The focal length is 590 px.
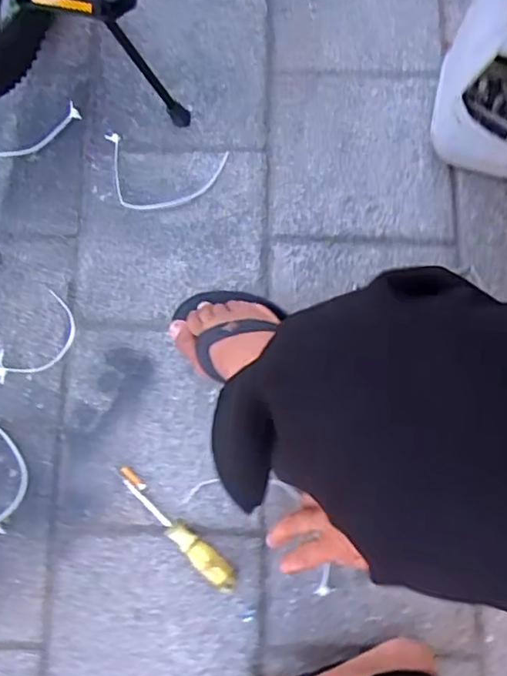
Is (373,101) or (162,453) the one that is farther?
(373,101)

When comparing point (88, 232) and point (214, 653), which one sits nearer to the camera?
point (214, 653)

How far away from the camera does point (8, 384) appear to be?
728 mm

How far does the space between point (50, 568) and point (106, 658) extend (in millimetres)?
120

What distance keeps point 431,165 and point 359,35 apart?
0.21 metres

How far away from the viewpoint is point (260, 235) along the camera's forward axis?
77.6 centimetres

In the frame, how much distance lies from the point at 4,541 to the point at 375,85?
76.2cm

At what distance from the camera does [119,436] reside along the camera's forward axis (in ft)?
2.37

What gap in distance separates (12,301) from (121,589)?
38.0 cm

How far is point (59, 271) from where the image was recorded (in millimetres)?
760

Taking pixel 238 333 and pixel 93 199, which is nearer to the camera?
pixel 238 333

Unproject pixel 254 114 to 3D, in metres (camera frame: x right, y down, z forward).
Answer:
(0.001, -0.299, 0.791)

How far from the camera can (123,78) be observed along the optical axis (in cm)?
81.2

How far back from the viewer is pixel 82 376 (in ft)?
2.42

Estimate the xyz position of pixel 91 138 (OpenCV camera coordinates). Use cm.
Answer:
(-21.9, -27.0, 79.3)

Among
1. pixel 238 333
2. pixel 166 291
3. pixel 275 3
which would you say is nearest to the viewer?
pixel 238 333

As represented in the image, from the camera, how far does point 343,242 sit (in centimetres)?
78.2

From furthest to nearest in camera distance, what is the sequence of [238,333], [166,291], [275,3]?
1. [275,3]
2. [166,291]
3. [238,333]

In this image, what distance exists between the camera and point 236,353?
0.67m

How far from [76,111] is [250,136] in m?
0.24

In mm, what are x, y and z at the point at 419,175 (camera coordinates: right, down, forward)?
(224, -221, 808)

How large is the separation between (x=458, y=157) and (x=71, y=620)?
0.74 metres

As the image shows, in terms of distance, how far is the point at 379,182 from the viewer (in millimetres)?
797
